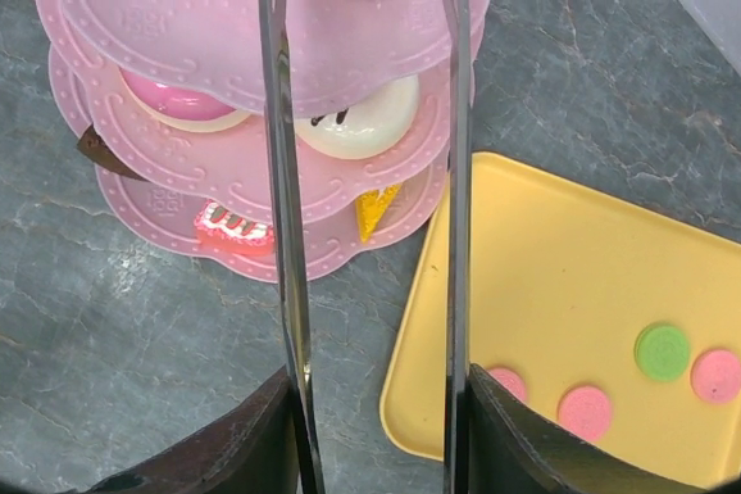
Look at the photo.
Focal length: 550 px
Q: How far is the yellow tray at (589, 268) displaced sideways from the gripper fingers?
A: right: 157 mm
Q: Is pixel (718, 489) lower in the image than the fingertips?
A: yes
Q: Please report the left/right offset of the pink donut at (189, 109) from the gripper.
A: left: 85 mm
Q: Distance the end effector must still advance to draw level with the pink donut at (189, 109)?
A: around 141 mm
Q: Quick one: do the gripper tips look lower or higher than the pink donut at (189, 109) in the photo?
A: lower
